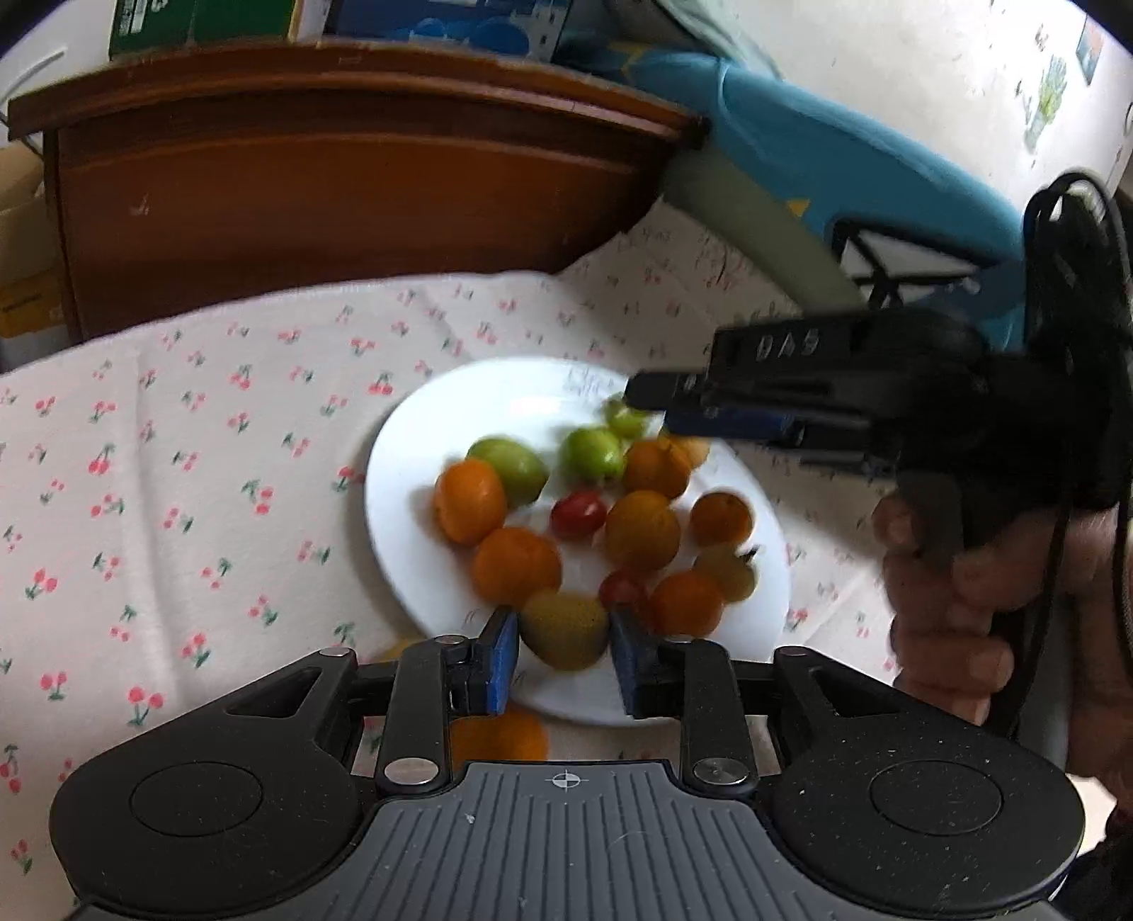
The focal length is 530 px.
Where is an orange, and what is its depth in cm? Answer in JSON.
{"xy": [513, 564], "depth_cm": 18.6}
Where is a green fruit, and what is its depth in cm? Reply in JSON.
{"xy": [517, 465], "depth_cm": 22.1}
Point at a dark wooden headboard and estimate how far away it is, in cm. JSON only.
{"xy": [218, 174], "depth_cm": 22.4}
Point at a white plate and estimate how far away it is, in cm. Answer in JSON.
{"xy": [532, 401], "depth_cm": 28.1}
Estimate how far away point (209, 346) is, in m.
0.24
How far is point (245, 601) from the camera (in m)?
0.17
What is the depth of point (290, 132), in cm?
22.9
